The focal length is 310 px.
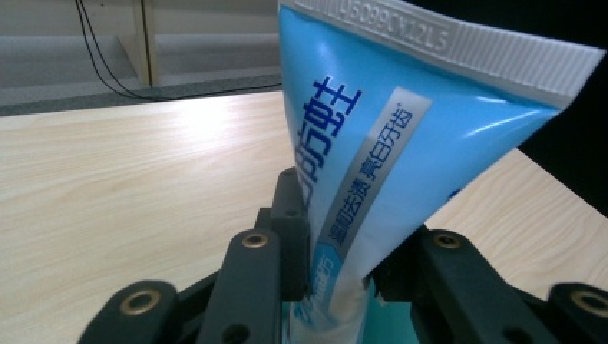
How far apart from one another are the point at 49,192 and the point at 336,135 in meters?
0.273

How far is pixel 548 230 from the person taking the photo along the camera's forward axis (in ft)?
1.207

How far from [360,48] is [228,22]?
1.512m

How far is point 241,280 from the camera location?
0.060 m

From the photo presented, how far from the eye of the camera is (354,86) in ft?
0.211

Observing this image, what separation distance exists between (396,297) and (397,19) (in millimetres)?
67

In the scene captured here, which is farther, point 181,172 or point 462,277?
point 181,172

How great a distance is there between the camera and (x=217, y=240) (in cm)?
25.1

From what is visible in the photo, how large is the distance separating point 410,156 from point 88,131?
0.328m

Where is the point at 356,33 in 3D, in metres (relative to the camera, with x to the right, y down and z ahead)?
(0.011, -0.029, 0.064)

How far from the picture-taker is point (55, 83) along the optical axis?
1214mm

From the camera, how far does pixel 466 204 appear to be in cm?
36.3

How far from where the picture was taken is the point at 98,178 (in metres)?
0.262

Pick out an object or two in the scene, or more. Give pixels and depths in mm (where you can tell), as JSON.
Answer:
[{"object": "teal cup", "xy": [390, 317]}, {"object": "tube", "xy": [373, 129], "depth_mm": 63}]

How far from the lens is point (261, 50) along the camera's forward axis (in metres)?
1.835

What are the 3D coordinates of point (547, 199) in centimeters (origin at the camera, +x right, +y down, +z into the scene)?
(32.3, 3.7, 41.1)

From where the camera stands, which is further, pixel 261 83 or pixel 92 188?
pixel 261 83

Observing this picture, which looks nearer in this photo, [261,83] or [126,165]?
[126,165]
